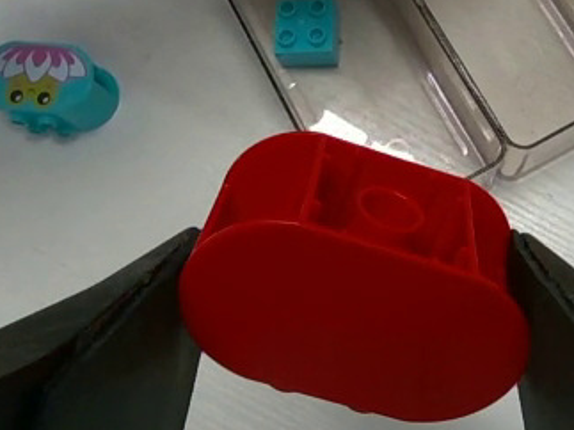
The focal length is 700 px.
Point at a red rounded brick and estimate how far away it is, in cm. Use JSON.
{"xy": [356, 278], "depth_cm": 11.7}
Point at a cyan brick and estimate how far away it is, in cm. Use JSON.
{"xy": [308, 31], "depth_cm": 36.4}
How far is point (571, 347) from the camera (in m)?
0.099
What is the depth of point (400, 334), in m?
0.123
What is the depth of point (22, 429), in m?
0.072
